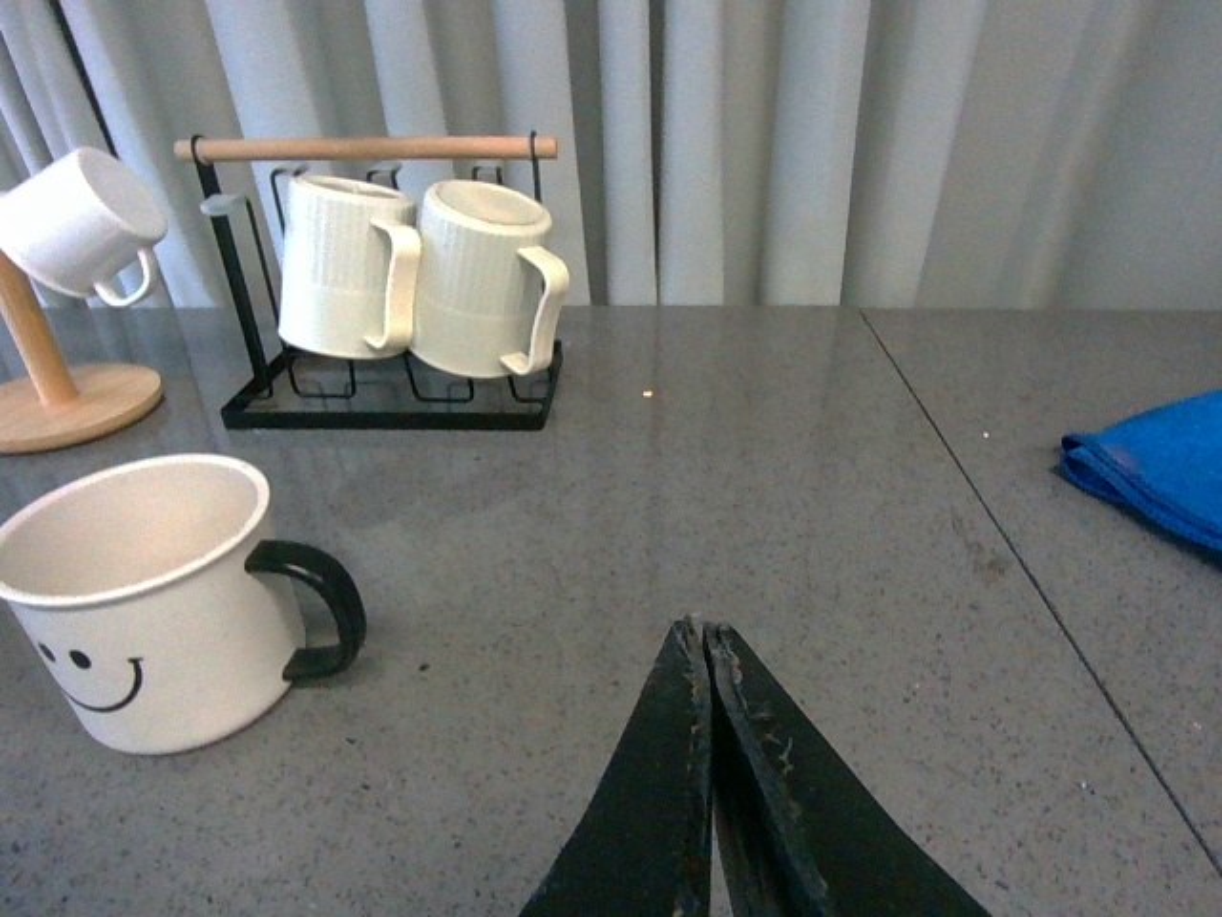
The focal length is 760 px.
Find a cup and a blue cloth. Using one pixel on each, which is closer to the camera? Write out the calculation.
Cup: pixel (147, 602), depth ≈ 25.1 cm
Blue cloth: pixel (1159, 465), depth ≈ 42.2 cm
Compare the depths: 25.1 < 42.2
Closer: cup
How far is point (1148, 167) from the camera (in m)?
0.662
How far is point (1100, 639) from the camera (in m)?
0.340
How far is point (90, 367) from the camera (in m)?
0.598
